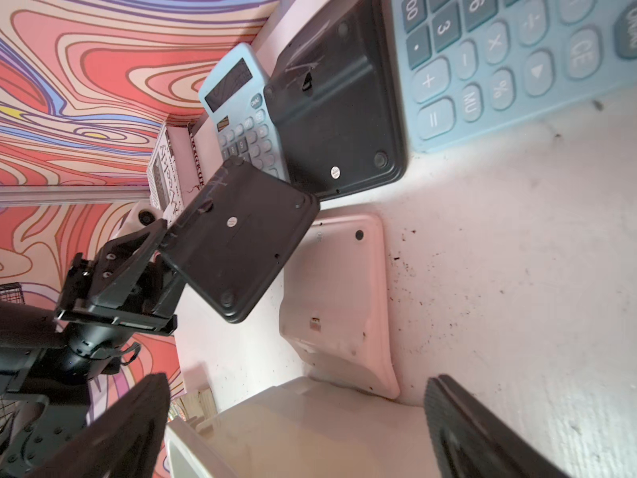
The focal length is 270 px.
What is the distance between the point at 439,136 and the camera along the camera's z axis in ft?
0.562

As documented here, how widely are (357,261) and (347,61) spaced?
0.459 feet

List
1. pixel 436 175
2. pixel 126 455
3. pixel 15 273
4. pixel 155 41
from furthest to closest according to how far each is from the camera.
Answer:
pixel 15 273, pixel 155 41, pixel 436 175, pixel 126 455

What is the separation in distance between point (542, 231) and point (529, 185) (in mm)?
25

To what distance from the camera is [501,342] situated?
6.87 inches

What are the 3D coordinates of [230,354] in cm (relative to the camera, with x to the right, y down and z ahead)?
(-15.6, 18.8, 45.9)

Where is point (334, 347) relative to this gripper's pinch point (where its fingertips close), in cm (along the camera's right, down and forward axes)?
(1.8, 3.6, 13.3)

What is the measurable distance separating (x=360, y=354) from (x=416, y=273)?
2.84 inches

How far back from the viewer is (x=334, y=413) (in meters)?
0.220

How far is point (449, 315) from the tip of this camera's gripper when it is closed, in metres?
0.139

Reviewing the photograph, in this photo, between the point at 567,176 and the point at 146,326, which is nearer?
the point at 567,176

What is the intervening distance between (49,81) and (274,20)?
0.305m

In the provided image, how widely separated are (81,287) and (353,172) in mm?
261

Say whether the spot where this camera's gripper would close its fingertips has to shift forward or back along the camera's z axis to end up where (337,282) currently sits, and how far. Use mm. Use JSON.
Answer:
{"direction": "forward", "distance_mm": 137}

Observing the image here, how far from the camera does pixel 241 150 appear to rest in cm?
31.4

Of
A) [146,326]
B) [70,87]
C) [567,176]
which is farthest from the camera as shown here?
[70,87]

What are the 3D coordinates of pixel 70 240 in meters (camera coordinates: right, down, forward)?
(-0.610, 0.004, 0.618)

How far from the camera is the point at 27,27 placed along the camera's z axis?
260 mm

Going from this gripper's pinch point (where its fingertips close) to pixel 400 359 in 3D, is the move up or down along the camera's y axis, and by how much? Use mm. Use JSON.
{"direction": "down", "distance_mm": 43}

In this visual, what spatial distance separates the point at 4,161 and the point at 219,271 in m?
0.585

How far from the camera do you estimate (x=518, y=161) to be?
158 millimetres

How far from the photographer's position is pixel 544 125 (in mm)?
149

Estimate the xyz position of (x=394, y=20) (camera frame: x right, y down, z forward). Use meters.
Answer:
(0.051, -0.137, 0.183)

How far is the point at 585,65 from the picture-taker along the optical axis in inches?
4.75

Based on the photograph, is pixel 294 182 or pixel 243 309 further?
pixel 294 182

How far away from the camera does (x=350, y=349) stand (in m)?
0.216

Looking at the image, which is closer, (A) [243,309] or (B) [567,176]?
(B) [567,176]
